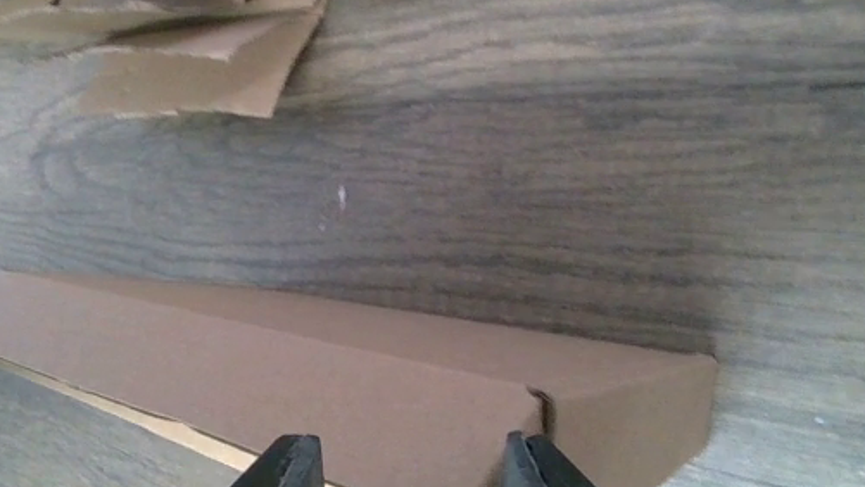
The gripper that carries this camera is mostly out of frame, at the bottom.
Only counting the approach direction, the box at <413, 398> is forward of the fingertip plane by 2.4 centimeters.
